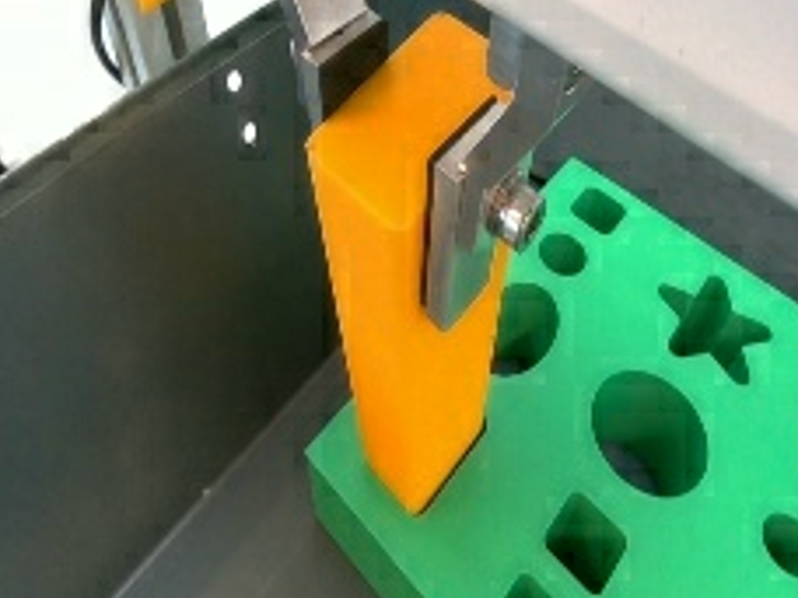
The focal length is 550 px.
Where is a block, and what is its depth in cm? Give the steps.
Position in the image: (421, 389)
Edge pixels: (397, 53), (426, 503)
Apparent span = √((426 - 397)² + (503 - 53)²) = 451 px
Actual span ≈ 14.6 cm
Depth = focal length × actual span / apparent span = 550 × 14.6 / 451 = 17.8 cm
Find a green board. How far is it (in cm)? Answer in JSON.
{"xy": [624, 568], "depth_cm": 22.9}
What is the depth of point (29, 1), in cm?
50.7
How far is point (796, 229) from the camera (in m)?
0.335
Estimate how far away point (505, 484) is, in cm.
24.7
